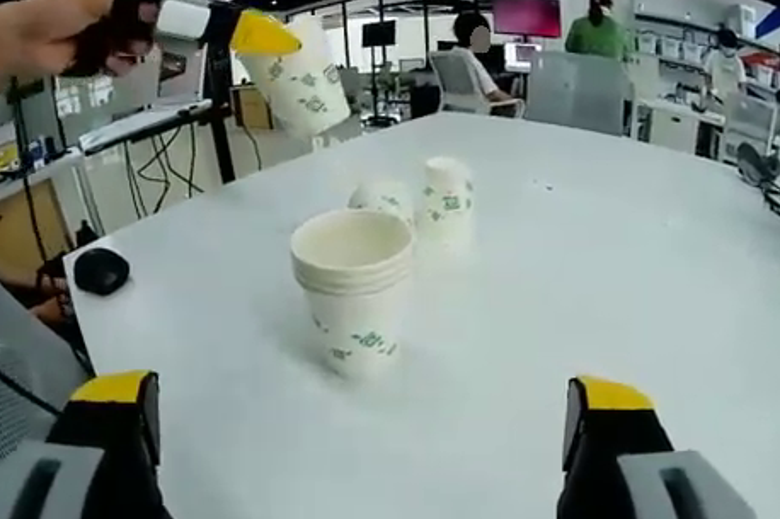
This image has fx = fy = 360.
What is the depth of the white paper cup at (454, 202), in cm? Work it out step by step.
True span ≈ 5.4 cm
Endpoints: (423, 200), (472, 204)
Apparent span = √((472 − 423)² + (204 − 200)²) = 49 px
Distance = focal length × true span ÷ apparent span = 360 × 5.4 ÷ 49 = 39.7 cm
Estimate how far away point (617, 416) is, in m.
0.07
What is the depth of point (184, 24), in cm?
17.6
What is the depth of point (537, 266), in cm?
33.3
